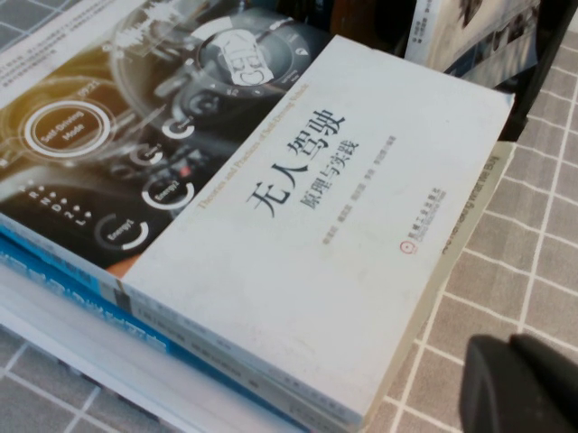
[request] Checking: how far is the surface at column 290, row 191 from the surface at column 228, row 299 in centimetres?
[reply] 6.0 centimeters
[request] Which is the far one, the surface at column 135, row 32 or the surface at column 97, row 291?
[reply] The surface at column 135, row 32
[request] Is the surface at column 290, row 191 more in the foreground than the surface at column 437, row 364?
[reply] Yes
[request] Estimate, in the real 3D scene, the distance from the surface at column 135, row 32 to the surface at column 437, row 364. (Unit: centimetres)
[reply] 24.6 centimeters
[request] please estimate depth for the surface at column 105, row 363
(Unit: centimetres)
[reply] 24.5 centimeters
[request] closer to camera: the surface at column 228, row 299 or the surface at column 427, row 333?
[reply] The surface at column 228, row 299
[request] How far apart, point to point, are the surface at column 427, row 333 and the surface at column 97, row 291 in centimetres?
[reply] 18.5 centimeters
